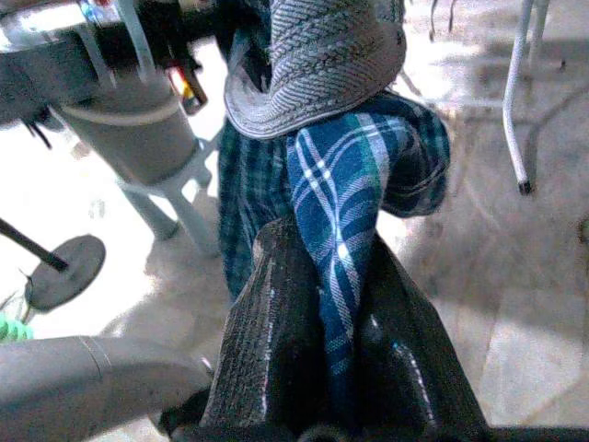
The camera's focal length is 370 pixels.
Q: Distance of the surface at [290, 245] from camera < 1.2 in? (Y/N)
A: N
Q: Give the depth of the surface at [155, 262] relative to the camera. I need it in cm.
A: 120.0 cm from the camera.
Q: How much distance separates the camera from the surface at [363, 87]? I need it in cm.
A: Its depth is about 8.0 cm.
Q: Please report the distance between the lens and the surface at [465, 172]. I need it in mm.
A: It's 1066 mm away.
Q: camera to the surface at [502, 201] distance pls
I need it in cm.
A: Estimated at 97.4 cm.
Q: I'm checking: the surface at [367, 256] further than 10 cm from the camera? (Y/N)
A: N
